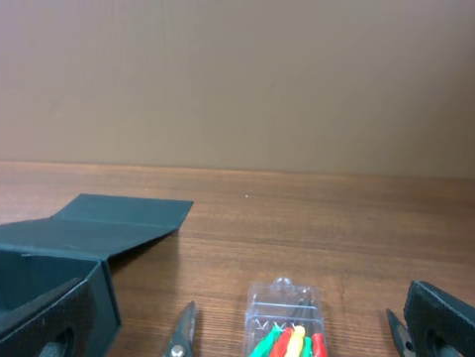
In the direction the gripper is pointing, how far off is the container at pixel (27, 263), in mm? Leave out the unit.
156
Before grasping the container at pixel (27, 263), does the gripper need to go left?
yes
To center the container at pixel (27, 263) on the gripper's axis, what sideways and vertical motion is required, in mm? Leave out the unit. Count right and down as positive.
[-204, 119]
